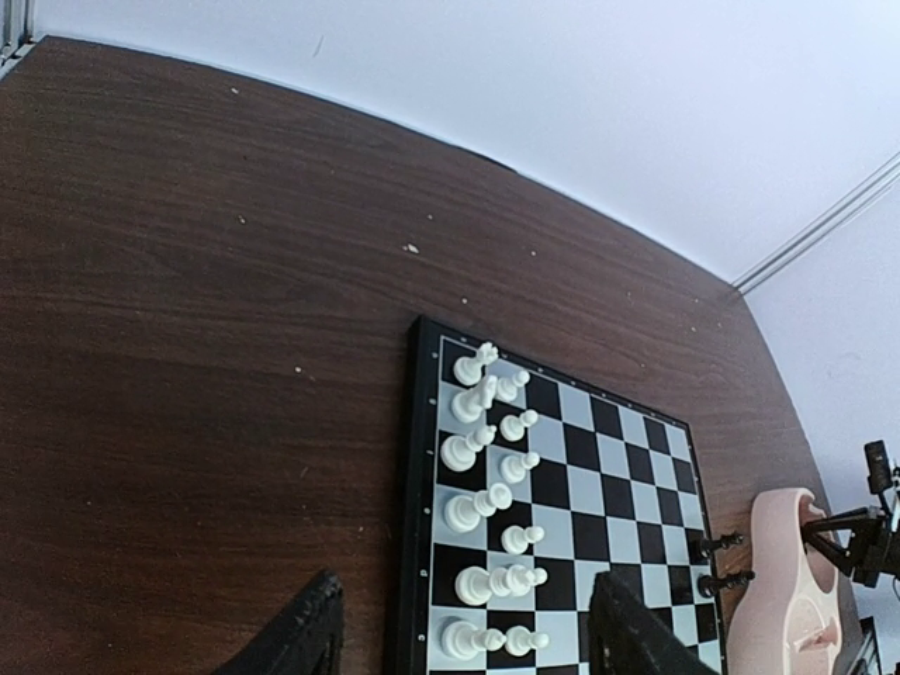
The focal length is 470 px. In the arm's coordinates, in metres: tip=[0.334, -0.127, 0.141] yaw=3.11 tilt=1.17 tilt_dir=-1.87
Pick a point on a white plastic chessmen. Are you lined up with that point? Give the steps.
White plastic chessmen: pixel (464, 512)
Where the gripper would land if lowered vertically: (314, 623)
Error right in the picture: about 0.063 m
Error up in the picture: about 0.062 m
Picture right, in the arm's axes = (cos(yaw), sin(yaw)) = (cos(3.11), sin(3.11)) = (-1.000, 0.032)
Picture up, in the arm's axes = (-sin(yaw), cos(yaw)) = (-0.032, -1.000)
Move = error right * picture right + error up * picture up = 0.063 * (-1.000, 0.032) + 0.062 * (-0.032, -1.000) = (-0.065, -0.060) m
Target = tip + move = (0.334, -0.127) + (-0.065, -0.060) = (0.269, -0.187) m
Distance to move = sqrt((-0.065)^2 + (-0.060)^2) = 0.088 m
Lined up (within 0.02 m)? 0.088 >= 0.02, so no
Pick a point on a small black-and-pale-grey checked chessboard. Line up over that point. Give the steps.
Small black-and-pale-grey checked chessboard: pixel (613, 495)
Where the gripper would land if lowered vertically: (314, 623)
Error right in the picture: about 0.188 m
Error up in the picture: about 0.096 m
Picture right, in the arm's axes = (cos(yaw), sin(yaw)) = (cos(3.11), sin(3.11)) = (-1.000, 0.032)
Picture up, in the arm's axes = (-sin(yaw), cos(yaw)) = (-0.032, -1.000)
Move = error right * picture right + error up * picture up = 0.188 * (-1.000, 0.032) + 0.096 * (-0.032, -1.000) = (-0.191, -0.090) m
Target = tip + move = (0.334, -0.127) + (-0.191, -0.090) = (0.143, -0.217) m
Distance to move = sqrt((-0.191)^2 + (-0.090)^2) = 0.211 m
Already lined up (within 0.02 m)? 0.211 >= 0.02, so no
